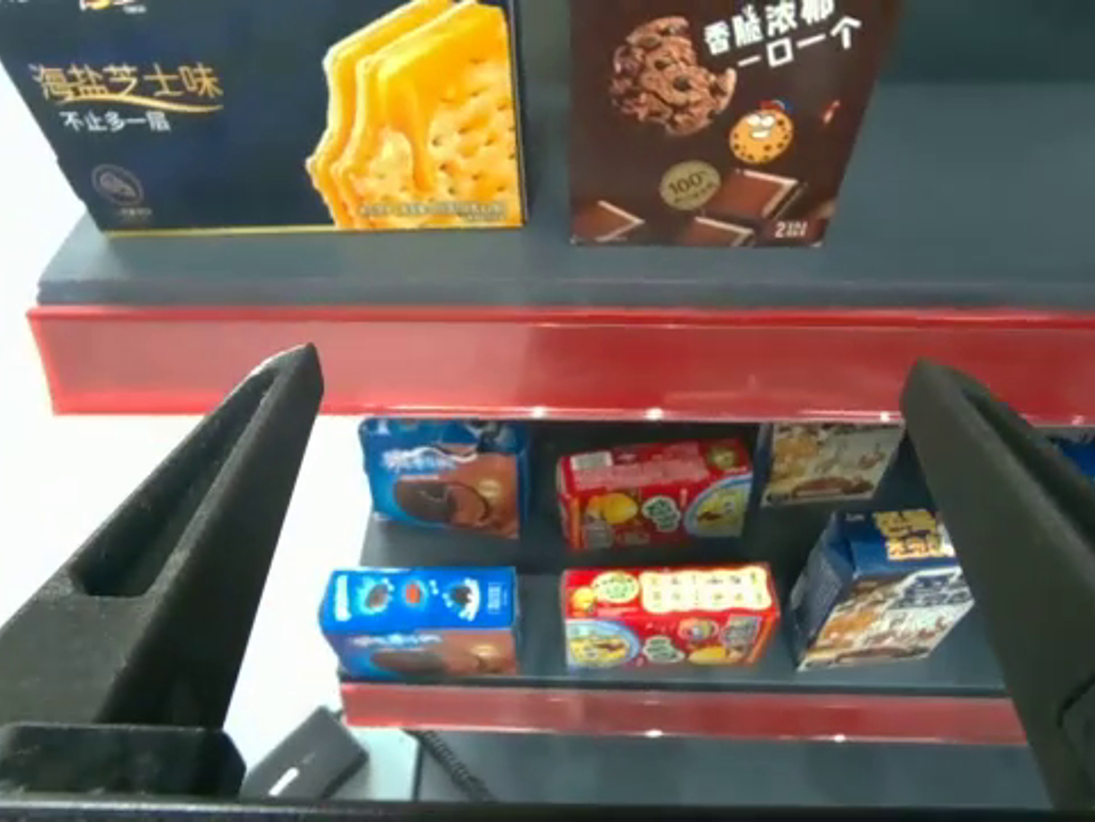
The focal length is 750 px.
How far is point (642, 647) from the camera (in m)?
0.538
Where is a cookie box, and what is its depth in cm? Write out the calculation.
Position in the image: (423, 619)
Edge pixels: (320, 623), (516, 623)
Size in the image = 516 − 320 = 196 px
True size ≈ 13.2 cm
Depth = focal length × true size / size in the image = 750 × 13.2 / 196 = 50.5 cm
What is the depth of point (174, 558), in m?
0.083
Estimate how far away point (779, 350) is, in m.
0.253
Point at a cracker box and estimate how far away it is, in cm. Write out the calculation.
Position in the image: (306, 115)
Edge pixels: (35, 115), (516, 115)
Size in the image = 516 − 35 = 481 px
True size ≈ 15.8 cm
Depth = focal length × true size / size in the image = 750 × 15.8 / 481 = 24.6 cm
